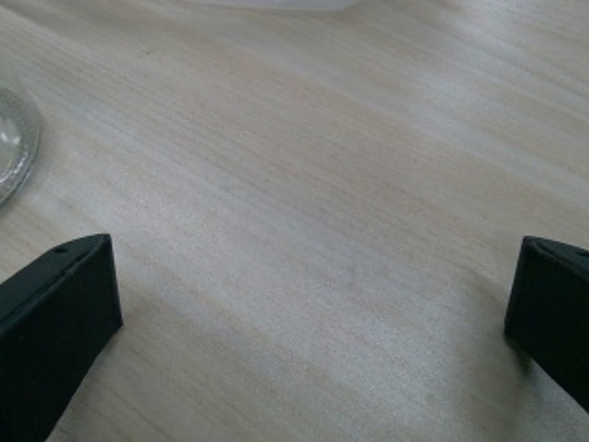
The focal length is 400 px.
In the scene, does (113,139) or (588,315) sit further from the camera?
(113,139)

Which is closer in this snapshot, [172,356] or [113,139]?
[172,356]

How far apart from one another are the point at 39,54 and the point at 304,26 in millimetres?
95

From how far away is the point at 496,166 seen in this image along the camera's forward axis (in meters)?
0.123

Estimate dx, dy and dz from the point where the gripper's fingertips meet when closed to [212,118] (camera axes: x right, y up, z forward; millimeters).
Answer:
(-29, 39, 13)

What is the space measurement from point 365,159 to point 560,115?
0.068 meters

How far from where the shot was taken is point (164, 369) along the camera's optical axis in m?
0.091

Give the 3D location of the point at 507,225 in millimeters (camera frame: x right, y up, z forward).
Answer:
(59, -1, 114)

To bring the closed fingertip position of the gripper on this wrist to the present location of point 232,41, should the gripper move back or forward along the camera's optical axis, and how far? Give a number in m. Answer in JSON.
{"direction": "forward", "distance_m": 0.029}

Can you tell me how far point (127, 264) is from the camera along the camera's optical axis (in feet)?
0.336

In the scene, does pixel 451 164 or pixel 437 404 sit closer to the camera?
pixel 437 404

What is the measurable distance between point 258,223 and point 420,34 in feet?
0.316

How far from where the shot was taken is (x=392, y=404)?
3.60 inches

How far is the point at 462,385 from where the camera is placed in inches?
3.71

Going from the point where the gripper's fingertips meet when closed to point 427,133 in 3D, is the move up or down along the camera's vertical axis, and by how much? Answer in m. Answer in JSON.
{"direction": "up", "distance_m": 0.034}

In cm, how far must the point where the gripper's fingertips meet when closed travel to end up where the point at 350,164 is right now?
2.8

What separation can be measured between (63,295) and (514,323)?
0.092m

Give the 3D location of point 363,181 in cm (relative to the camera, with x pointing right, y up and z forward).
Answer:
(2.0, 1.2, 11.8)

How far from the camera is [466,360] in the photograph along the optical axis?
0.097m

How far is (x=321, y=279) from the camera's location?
104 millimetres

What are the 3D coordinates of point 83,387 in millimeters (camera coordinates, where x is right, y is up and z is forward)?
(-48, -38, 88)

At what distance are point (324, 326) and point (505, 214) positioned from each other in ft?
0.201

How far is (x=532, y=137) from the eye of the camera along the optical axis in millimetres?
129

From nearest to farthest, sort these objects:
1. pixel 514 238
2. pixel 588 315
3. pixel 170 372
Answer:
pixel 588 315, pixel 170 372, pixel 514 238

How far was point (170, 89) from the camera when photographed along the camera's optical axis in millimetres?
130

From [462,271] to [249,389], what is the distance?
6.2 cm

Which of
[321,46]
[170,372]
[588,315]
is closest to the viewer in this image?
[588,315]
